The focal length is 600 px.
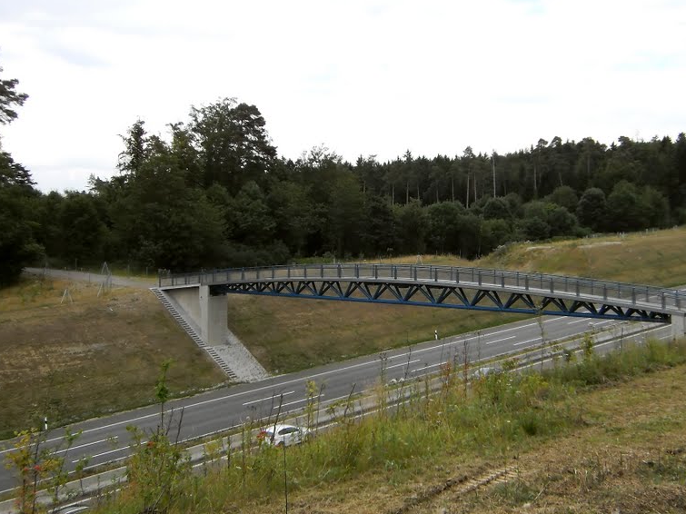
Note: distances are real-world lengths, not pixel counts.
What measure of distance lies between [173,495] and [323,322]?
36.6 m

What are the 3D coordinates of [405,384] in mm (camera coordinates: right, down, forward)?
(972, 1971, 9117)

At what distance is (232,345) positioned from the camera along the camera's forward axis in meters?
38.7

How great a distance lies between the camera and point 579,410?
24.5 ft

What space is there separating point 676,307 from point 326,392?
16.0 metres

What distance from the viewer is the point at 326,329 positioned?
137ft

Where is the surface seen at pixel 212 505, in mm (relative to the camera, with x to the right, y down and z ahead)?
(-1234, 2354, 5669)

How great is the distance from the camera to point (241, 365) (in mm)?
36731

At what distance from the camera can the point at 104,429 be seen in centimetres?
2642

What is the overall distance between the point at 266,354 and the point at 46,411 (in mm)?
14778

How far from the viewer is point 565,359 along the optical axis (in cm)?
1013

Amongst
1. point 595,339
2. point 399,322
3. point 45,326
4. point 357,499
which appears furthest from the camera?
point 399,322

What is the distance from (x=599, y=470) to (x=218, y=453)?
13.4 feet

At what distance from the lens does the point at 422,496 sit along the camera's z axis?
536cm

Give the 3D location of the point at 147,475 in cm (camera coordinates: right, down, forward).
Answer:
(-196, 220, 607)

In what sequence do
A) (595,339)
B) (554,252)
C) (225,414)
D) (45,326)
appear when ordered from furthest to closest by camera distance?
(554,252) > (45,326) > (225,414) > (595,339)

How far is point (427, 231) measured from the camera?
72996mm

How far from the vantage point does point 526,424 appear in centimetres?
703

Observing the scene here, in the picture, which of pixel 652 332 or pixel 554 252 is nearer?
pixel 652 332

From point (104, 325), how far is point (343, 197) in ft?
119

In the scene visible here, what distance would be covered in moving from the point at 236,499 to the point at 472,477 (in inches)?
90.5

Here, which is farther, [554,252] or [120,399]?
[554,252]

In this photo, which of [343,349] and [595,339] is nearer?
[595,339]
